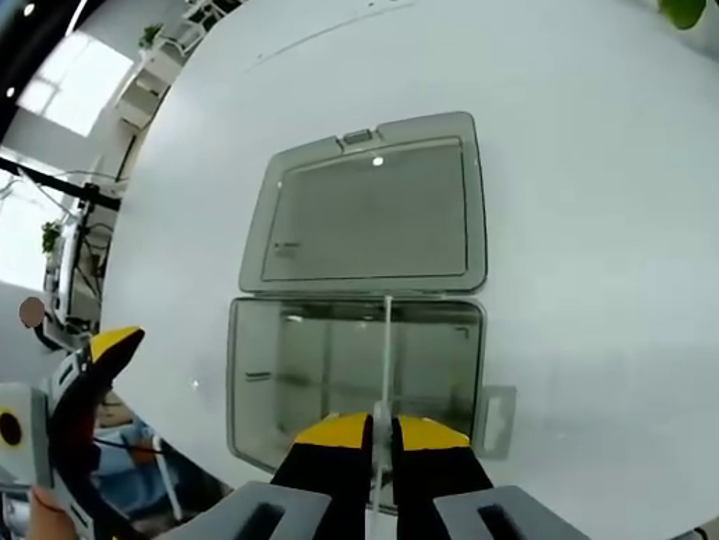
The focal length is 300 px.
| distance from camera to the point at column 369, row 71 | 25 cm |
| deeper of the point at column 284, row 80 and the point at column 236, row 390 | The point at column 284, row 80 |
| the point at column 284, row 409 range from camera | 21 cm |
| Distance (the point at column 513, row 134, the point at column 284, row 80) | 29 cm |
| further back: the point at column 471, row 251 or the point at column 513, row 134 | The point at column 513, row 134 |
